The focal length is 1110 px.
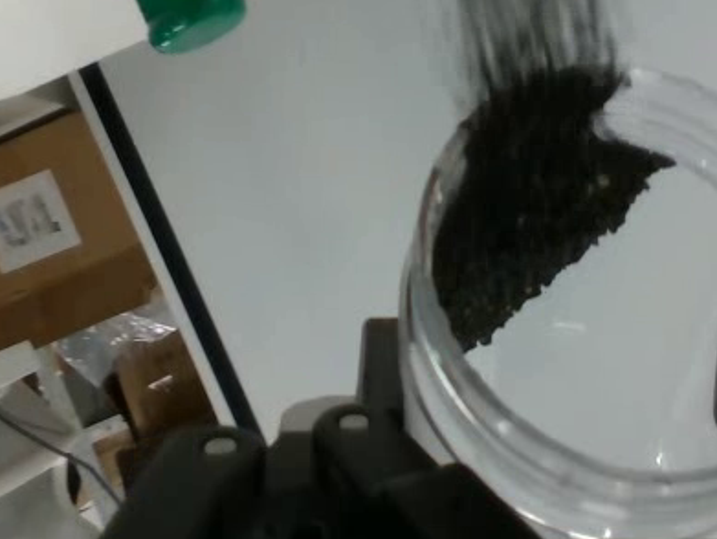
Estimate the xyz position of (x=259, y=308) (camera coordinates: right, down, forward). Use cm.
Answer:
(-8.9, 3.5, 99.8)

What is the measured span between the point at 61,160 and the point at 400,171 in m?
0.474

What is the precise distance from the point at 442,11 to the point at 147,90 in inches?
10.52

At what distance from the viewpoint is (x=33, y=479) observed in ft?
7.058

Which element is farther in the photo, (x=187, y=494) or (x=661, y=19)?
(x=661, y=19)

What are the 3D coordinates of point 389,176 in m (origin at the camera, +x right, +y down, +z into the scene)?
(0.027, -0.081, 0.966)

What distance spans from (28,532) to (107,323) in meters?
1.019

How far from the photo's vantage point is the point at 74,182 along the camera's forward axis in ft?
4.131

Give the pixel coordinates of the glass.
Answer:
(673, 345)

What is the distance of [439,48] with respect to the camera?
3.103 ft

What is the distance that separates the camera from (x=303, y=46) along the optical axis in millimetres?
963

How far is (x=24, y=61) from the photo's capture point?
2.331ft

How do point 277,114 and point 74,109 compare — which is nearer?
point 277,114

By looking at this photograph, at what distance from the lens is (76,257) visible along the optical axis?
1.266 m

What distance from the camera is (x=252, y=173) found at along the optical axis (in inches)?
38.67

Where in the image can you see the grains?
(536, 206)

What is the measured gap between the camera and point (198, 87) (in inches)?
38.54

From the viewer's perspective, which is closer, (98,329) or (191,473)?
(191,473)

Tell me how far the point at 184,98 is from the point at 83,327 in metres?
0.394
